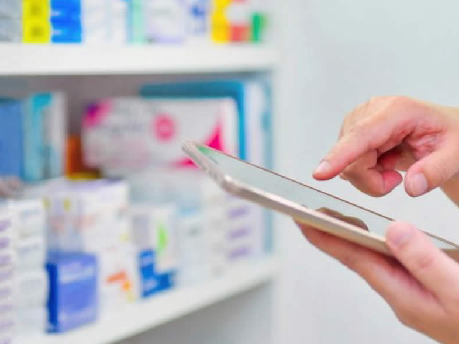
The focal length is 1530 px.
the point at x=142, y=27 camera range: 1.5 m
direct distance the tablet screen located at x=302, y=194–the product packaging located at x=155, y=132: 0.6 m
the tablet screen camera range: 1.0 m
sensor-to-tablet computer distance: 1.0 m
